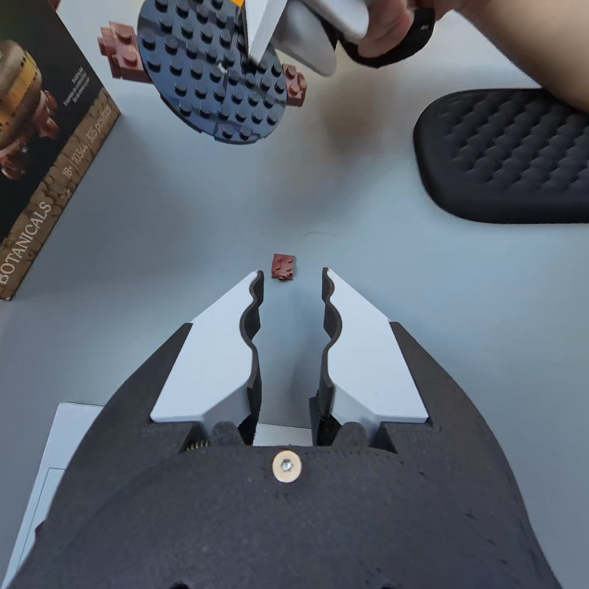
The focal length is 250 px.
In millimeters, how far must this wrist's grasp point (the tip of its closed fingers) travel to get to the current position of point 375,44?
169

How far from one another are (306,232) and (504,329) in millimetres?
157

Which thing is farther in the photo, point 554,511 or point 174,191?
point 174,191

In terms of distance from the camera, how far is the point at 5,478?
0.489 ft

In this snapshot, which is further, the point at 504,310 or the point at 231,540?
the point at 504,310

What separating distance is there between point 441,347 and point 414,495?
14.7 cm

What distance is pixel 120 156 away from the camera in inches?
8.58

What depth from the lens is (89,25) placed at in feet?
0.88

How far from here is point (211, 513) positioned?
44mm

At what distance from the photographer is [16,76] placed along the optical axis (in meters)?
0.15

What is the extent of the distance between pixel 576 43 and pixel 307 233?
22.1cm

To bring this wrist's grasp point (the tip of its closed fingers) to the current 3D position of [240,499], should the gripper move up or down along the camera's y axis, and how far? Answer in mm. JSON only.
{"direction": "down", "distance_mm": 52}

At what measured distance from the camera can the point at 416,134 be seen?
217 millimetres

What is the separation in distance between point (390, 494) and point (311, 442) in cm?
12.0

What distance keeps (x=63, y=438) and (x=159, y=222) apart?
0.518ft

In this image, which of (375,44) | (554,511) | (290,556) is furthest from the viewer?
(375,44)

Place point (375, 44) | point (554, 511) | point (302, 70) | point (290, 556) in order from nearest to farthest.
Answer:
point (290, 556)
point (554, 511)
point (375, 44)
point (302, 70)

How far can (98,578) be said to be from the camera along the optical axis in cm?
3.8

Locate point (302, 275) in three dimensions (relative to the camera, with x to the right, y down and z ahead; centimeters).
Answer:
(0.6, -1.4, 18.5)

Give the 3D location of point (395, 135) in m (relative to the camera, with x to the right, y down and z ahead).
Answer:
(0.091, -0.144, 0.224)

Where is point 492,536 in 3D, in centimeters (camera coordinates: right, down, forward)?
(3.5, 4.3, 4.4)

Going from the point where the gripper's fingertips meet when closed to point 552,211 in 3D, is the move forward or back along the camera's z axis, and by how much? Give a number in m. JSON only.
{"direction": "forward", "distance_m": 0.033}

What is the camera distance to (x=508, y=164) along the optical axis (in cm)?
19.0

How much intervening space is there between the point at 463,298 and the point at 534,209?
0.09 meters

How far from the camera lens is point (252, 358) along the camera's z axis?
0.260 feet

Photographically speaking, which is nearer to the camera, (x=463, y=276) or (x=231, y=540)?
(x=231, y=540)

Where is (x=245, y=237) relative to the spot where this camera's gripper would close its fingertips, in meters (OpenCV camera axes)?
(-0.038, -0.030, 0.042)
